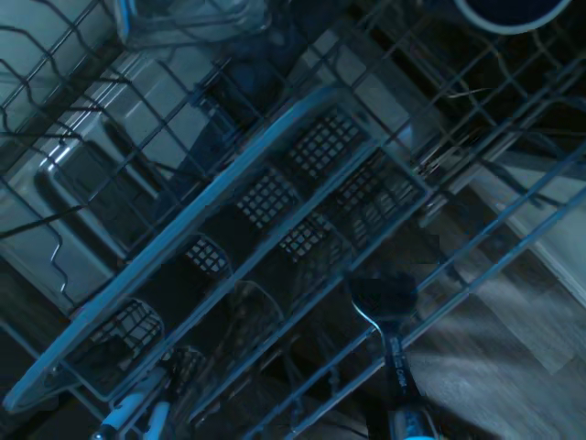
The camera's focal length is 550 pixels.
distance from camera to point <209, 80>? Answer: 0.439m
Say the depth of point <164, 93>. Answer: 0.453m
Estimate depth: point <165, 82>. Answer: 0.451m
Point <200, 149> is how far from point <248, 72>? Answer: 0.074m
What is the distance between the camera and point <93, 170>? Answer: 0.469m
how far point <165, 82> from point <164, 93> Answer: 0.010m
